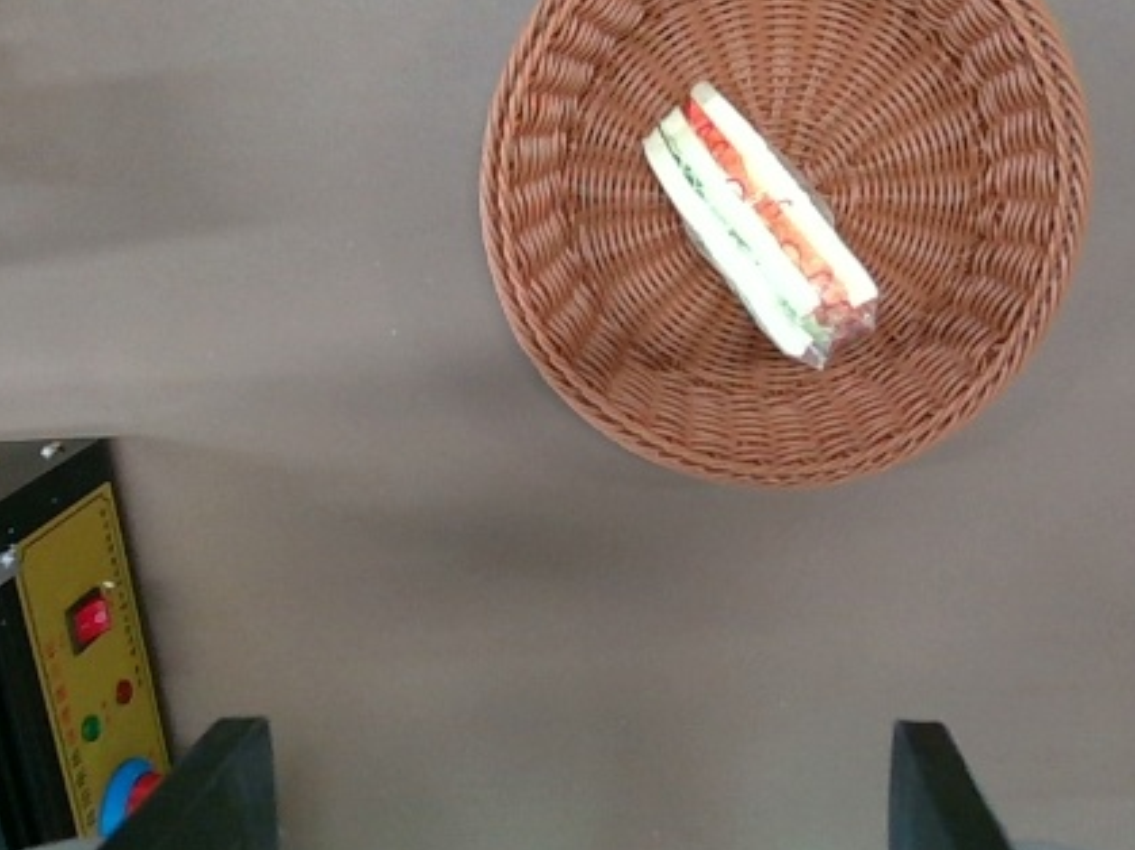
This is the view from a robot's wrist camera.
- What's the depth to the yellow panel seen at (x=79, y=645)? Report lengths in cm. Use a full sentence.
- Seen from the camera, the yellow panel seen at (x=79, y=645) lies at a depth of 56.0 cm.
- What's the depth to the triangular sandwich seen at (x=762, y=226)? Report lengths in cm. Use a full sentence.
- Seen from the camera, the triangular sandwich seen at (x=762, y=226) lies at a depth of 47.4 cm.
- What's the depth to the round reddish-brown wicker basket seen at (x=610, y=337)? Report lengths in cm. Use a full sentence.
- Seen from the camera, the round reddish-brown wicker basket seen at (x=610, y=337) lies at a depth of 56.4 cm.
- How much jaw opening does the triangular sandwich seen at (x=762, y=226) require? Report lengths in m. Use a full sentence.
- The true width of the triangular sandwich seen at (x=762, y=226) is 0.053 m.
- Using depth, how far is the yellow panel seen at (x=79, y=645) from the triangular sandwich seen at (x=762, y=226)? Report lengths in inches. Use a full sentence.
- Measured in 3D, the distance from the yellow panel seen at (x=79, y=645) to the triangular sandwich seen at (x=762, y=226) is 16.7 in.
